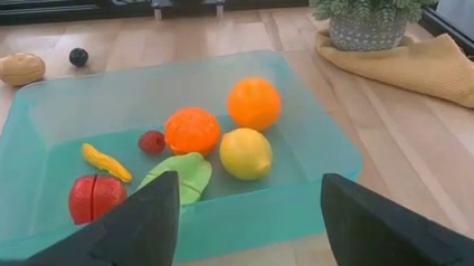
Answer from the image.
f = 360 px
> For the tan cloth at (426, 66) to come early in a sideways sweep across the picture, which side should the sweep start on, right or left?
Right
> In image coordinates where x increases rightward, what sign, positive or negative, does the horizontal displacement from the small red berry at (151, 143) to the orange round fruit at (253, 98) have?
Positive
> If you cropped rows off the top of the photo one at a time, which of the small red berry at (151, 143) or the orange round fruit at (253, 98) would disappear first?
The orange round fruit
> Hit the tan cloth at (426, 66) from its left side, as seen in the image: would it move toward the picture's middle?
No
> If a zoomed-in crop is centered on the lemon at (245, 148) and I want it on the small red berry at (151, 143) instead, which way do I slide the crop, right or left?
Left
